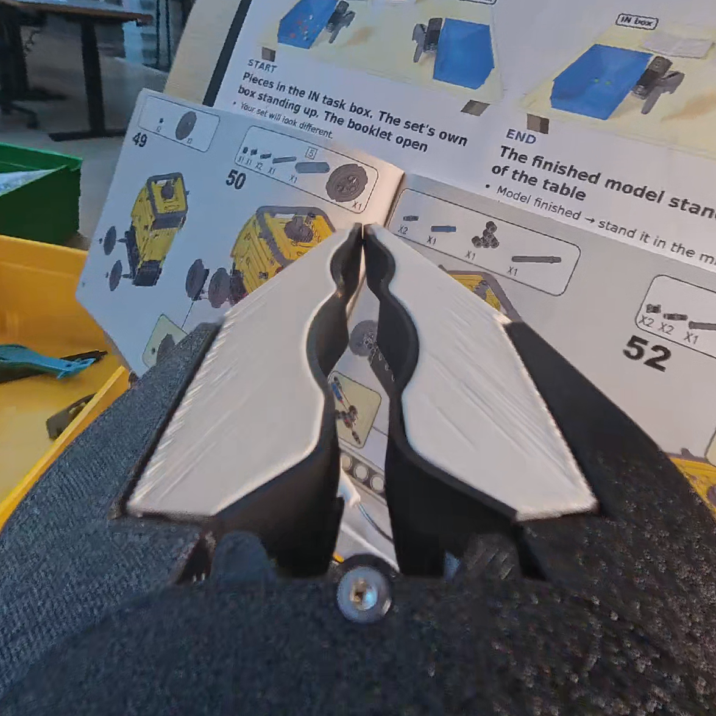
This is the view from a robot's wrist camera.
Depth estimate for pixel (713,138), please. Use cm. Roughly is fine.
14 cm
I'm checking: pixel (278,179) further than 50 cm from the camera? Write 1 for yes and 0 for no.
0
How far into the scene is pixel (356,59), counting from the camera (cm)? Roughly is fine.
19 cm
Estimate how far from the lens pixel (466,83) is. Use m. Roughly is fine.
0.17 m
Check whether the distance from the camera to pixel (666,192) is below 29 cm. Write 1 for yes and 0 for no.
1
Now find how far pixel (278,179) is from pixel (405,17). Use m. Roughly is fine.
0.09 m
